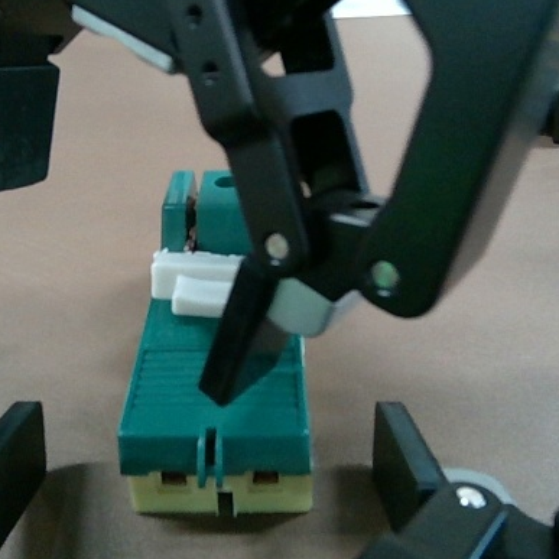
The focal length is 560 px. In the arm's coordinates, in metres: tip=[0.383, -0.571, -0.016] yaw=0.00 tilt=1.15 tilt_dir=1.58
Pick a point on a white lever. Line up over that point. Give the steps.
White lever: at (192, 279)
Going straight down, the gripper lands at: (209, 434)
Offset right in the picture: about -0.001 m
Offset up in the picture: about 0.006 m
Picture right, in the arm's axes = (cos(yaw), sin(yaw)) = (cos(0.00), sin(0.00)) = (1.000, 0.000)
Picture up, in the arm's axes = (-sin(yaw), cos(yaw)) = (0.000, 1.000)
Move = offset right * picture right + offset up * picture up = -0.001 * (1.000, 0.000) + 0.006 * (0.000, 1.000) = (-0.001, 0.006) m
Target = tip + move = (0.383, -0.571) + (-0.001, 0.006) = (0.382, -0.565) m
Length of the move = sqrt((-0.001)^2 + 0.006^2) = 0.006 m
Lined up before moving (within 0.02 m)? 0.006 < 0.02, so yes
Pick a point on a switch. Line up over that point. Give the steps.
Switch: at (175, 393)
Going straight down, the gripper lands at: (209, 434)
Offset right in the picture: about -0.005 m
Offset up in the picture: about -0.018 m (measured parallel to the ground, though from here the point appears above the landing spot)
Picture right, in the arm's axes = (cos(yaw), sin(yaw)) = (cos(0.00), sin(0.00)) = (1.000, 0.000)
Picture up, in the arm's axes = (-sin(yaw), cos(yaw)) = (0.000, 1.000)
Move = offset right * picture right + offset up * picture up = -0.005 * (1.000, 0.000) + (-0.018) * (0.000, 1.000) = (-0.005, -0.018) m
Target = tip + move = (0.383, -0.571) + (-0.005, -0.018) = (0.378, -0.589) m
Length of the move = sqrt((-0.005)^2 + (-0.018)^2) = 0.019 m
Lined up before moving (within 0.02 m)? 0.019 < 0.02, so yes
